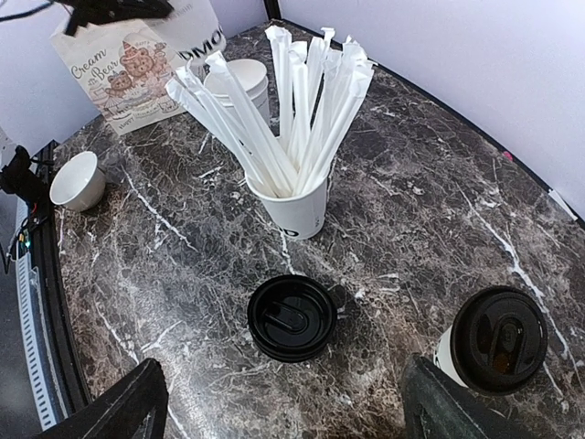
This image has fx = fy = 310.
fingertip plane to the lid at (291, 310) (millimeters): 187
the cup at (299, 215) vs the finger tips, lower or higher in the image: higher
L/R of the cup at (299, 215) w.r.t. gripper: right
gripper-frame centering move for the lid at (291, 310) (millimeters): 6 right, 137 down
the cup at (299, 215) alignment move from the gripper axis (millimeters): 15 right, 50 down
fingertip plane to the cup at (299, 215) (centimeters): 24
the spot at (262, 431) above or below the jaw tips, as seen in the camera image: below
